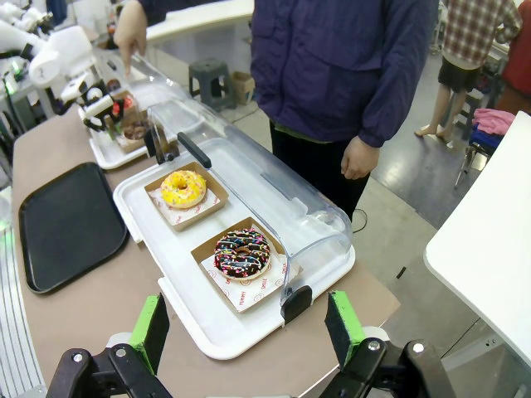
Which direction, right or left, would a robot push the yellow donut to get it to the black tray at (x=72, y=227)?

Left

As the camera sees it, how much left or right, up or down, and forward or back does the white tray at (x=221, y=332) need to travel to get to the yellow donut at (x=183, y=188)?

Left: 104mm / up: 229mm / forward: 182mm

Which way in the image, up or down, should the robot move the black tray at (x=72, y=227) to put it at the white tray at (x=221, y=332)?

Down

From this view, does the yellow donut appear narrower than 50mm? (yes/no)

No

